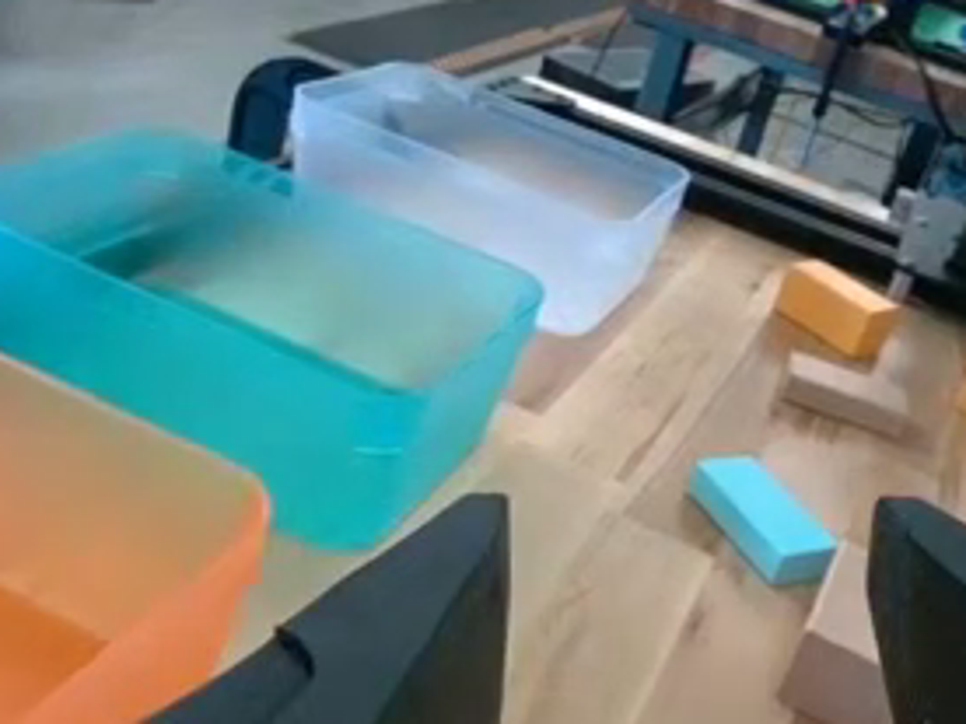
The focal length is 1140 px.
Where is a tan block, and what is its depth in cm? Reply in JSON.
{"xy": [827, 386], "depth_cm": 55.9}
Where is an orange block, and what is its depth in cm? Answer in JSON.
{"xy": [827, 299], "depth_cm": 63.3}
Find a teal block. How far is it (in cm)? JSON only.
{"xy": [764, 522], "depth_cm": 42.8}
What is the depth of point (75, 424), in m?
0.289
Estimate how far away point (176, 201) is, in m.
0.475
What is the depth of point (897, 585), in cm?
9.8
